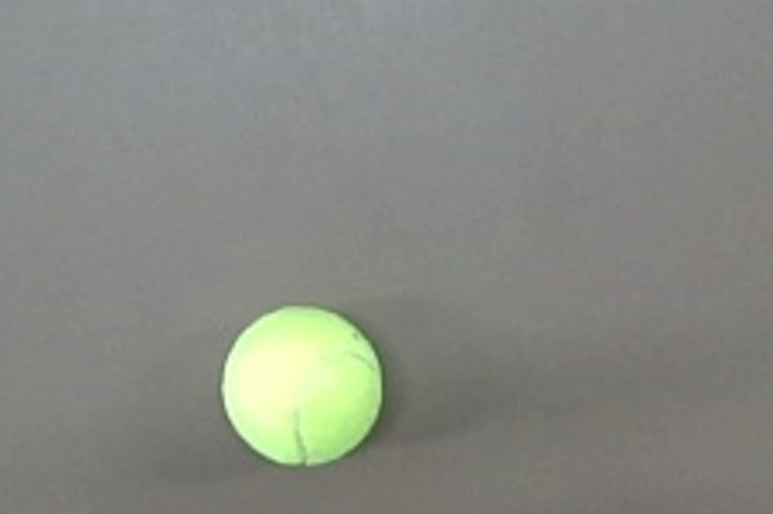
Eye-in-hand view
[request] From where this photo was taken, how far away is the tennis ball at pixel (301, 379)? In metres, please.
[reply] 0.528 m
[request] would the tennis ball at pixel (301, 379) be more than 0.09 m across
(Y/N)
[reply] N
